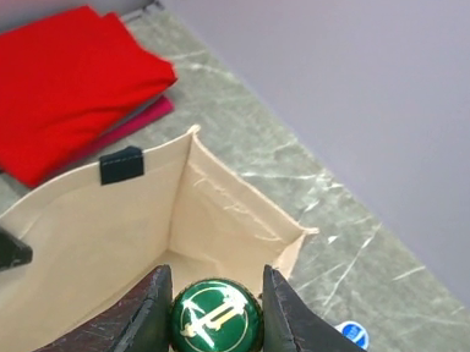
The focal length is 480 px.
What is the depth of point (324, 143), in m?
0.761
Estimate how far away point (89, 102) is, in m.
0.657
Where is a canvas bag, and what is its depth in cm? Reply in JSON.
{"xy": [187, 215], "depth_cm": 52.5}
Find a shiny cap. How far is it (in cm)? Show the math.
Location: (217, 315)
Endpoints: (170, 323), (261, 323)
Span in the image = 261 - 170 = 91 px
Real span ~ 1.8 cm
Depth = focal length * real span / span in the image = 480 * 1.8 / 91 = 9.5 cm
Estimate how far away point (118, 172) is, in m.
0.405
